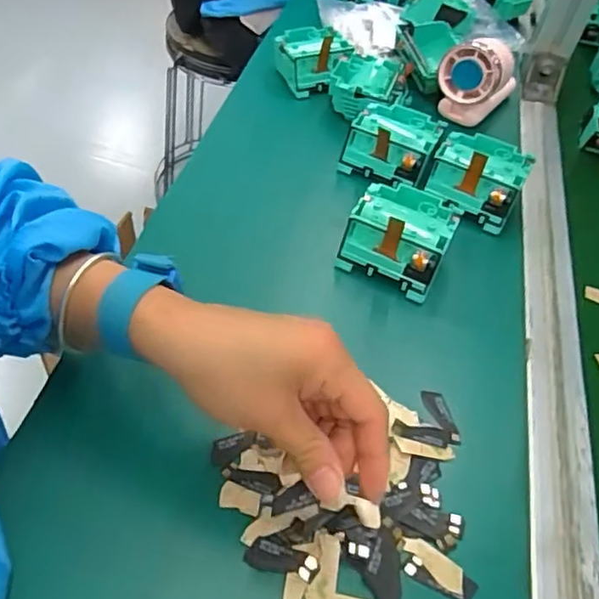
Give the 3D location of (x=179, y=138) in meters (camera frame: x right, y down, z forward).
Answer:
(-0.290, -0.391, 1.384)

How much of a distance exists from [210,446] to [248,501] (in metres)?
0.039

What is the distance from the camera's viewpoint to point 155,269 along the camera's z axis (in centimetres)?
32.1

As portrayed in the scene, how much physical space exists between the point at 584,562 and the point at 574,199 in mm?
352

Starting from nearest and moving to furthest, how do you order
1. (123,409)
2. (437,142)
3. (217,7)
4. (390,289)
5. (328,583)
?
(328,583) → (123,409) → (390,289) → (437,142) → (217,7)

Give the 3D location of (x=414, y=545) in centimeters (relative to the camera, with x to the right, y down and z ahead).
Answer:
(5.9, 13.0, 36.0)

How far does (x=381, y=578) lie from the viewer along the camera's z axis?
345 mm

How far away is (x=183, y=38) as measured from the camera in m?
1.131

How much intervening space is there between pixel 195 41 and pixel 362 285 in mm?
854

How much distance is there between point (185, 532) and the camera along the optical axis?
351mm

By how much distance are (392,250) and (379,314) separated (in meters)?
0.060

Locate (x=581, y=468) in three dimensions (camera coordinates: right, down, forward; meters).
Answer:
(0.168, 0.098, 0.407)

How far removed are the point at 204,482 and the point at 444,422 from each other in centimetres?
15.6

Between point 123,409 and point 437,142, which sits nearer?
point 123,409

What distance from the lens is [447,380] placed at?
449 mm

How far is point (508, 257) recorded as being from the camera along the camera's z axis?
0.512 meters

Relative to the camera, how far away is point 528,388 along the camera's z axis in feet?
1.425

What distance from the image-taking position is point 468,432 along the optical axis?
41.4 centimetres

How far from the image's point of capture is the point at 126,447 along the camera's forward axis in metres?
0.373

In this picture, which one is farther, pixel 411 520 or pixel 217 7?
pixel 217 7

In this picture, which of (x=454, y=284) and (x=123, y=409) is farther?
(x=454, y=284)

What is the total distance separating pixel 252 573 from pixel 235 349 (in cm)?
13.2

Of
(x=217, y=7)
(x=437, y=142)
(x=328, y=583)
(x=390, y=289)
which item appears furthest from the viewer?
(x=217, y=7)
